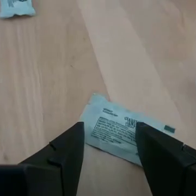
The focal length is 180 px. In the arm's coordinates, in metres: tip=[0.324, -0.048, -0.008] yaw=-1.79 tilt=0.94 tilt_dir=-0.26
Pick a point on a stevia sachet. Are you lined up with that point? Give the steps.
Stevia sachet: pixel (127, 130)
Going straight down, the gripper lands at: (107, 135)
Gap right in the image ≈ 0.014 m
Gap up in the image ≈ 0.003 m
Image right, in the arm's axes = (cos(yaw), sin(yaw)) = (cos(-1.79), sin(-1.79)) = (-0.217, -0.976)
Image up, in the arm's axes = (-sin(yaw), cos(yaw)) = (0.976, -0.217)
Move = gap right × image right + gap up × image up = 0.014 × (-0.217, -0.976) + 0.003 × (0.976, -0.217) = (0.000, -0.014) m
New position = tip + move = (0.324, -0.048) + (0.000, -0.014) = (0.324, -0.062) m
Length of the move = √(0.000² + (-0.014)²) = 0.014 m
Lined up (within 0.02 m)? 0.014 < 0.02, so yes
